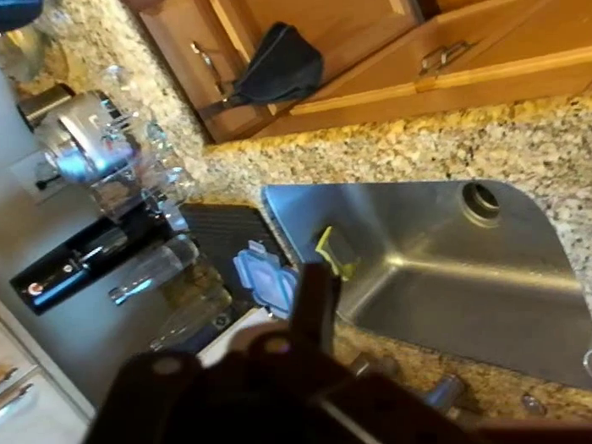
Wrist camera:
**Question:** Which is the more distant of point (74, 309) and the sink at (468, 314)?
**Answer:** Point (74, 309).

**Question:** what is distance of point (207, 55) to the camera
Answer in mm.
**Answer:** 1461 millimetres.

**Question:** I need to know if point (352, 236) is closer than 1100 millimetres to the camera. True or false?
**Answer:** False.

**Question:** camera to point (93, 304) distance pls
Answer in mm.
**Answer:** 1810 millimetres.

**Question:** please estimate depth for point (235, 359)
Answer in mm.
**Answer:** 119 millimetres.

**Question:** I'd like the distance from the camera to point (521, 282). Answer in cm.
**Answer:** 118.8 centimetres.

